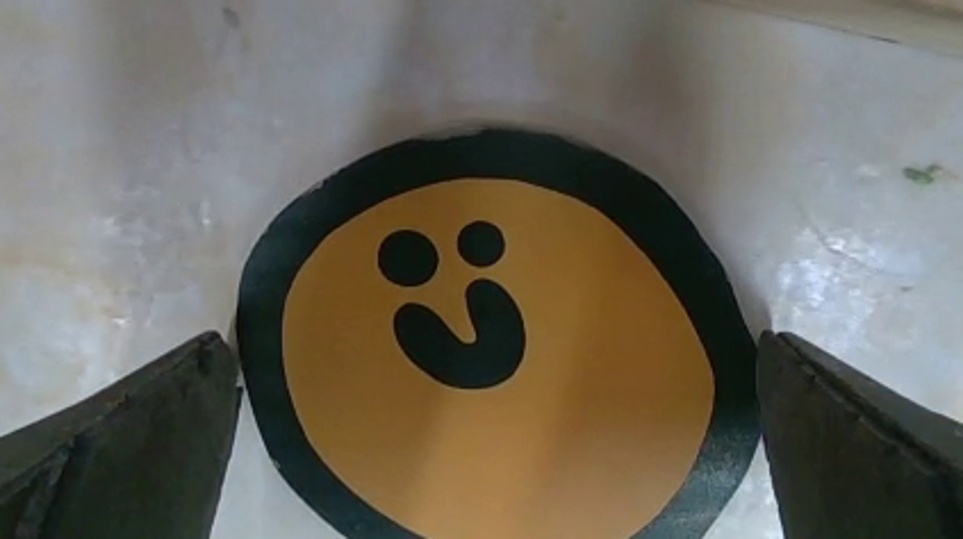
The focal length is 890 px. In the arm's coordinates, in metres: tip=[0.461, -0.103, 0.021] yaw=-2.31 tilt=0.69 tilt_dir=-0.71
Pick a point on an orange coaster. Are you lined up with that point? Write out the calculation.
Orange coaster: at (501, 355)
Where the gripper would land if lowered straight down: (495, 359)
Offset right in the image ≈ 0.001 m
Offset up in the image ≈ 0.000 m
Image right, in the arm's axes = (cos(yaw), sin(yaw)) = (cos(-2.31), sin(-2.31)) = (-0.674, -0.739)
Image up, in the arm's axes = (-sin(yaw), cos(yaw)) = (0.739, -0.674)
Move = offset right * image right + offset up * image up = 0.001 * (-0.674, -0.739) + 0.000 * (0.739, -0.674) = (-0.001, -0.001) m
New position = tip + move = (0.461, -0.103) + (-0.001, -0.001) = (0.460, -0.104) m
Distance to move = sqrt((-0.001)^2 + (-0.001)^2) = 0.001 m
Lined up (within 0.02 m)? 0.001 < 0.02, so yes
